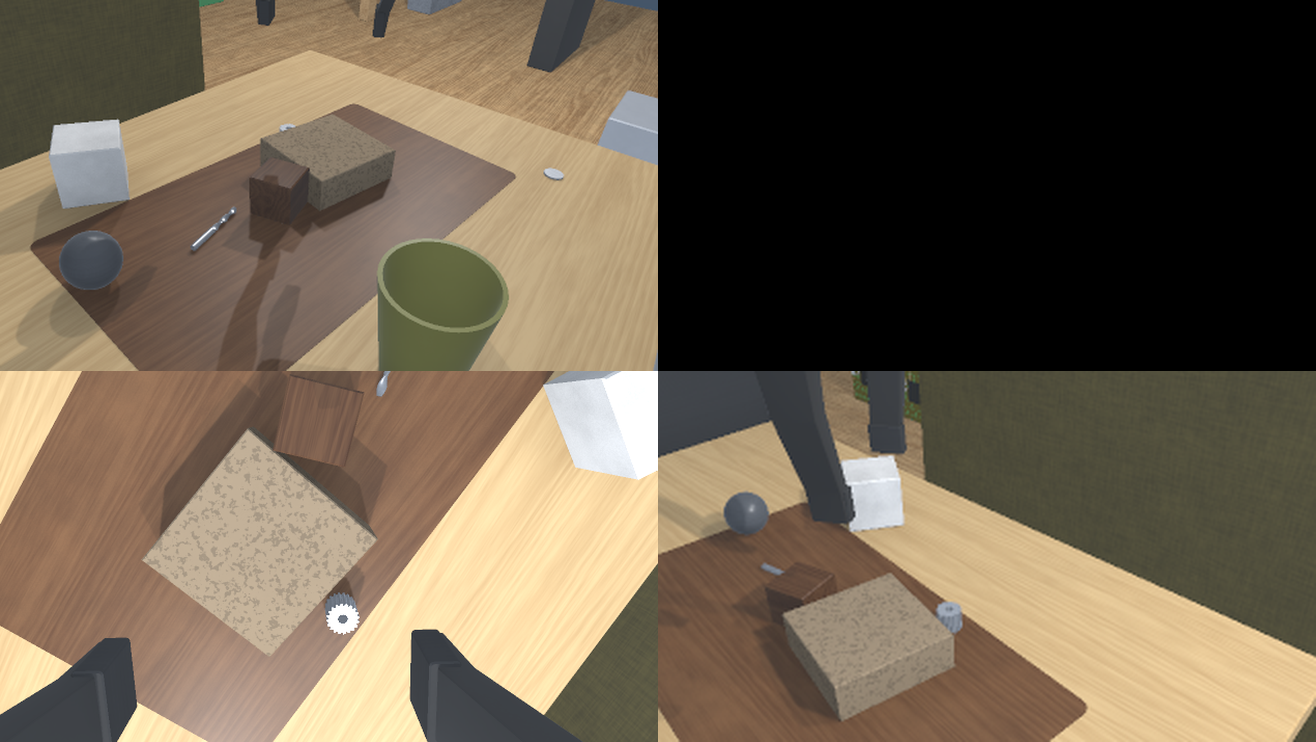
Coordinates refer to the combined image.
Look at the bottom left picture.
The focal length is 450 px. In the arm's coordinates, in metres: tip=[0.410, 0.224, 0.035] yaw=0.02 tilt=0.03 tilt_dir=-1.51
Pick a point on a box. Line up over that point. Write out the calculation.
Box: pixel (260, 543)
Where the gripper would land: (282, 559)
Gap right in the picture ≈ -0.013 m
Gap up in the picture ≈ 0.010 m
Picture right, in the arm's axes = (cos(yaw), sin(yaw)) = (cos(0.02), sin(0.02)) = (1.000, 0.020)
Picture up, in the arm's axes = (-sin(yaw), cos(yaw)) = (-0.020, 1.000)
Move = gap right × picture right + gap up × picture up = -0.013 × (1.000, 0.020) + 0.010 × (-0.020, 1.000) = (-0.013, 0.010) m
Target = tip + move = (0.410, 0.224) + (-0.013, 0.010) = (0.397, 0.234) m
Distance to move = √((-0.013)² + 0.010²) = 0.016 m
Lined up to begin with (within 0.02 m)? 0.016 < 0.02, so yes
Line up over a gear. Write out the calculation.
Gear: pixel (341, 607)
Where the gripper would land: (282, 559)
Gap right in the picture ≈ 0.035 m
Gap up in the picture ≈ -0.038 m
Picture right, in the arm's axes = (cos(yaw), sin(yaw)) = (cos(0.02), sin(0.02)) = (1.000, 0.020)
Picture up, in the arm's axes = (-sin(yaw), cos(yaw)) = (-0.020, 1.000)
Move = gap right × picture right + gap up × picture up = 0.035 × (1.000, 0.020) + (-0.038) × (-0.020, 1.000) = (0.036, -0.037) m
Target = tip + move = (0.410, 0.224) + (0.036, -0.037) = (0.446, 0.187) m
Distance to move = √(0.036² + (-0.037)²) = 0.052 m
Lined up to begin with (within 0.02 m)? 0.052 ≥ 0.02, so no
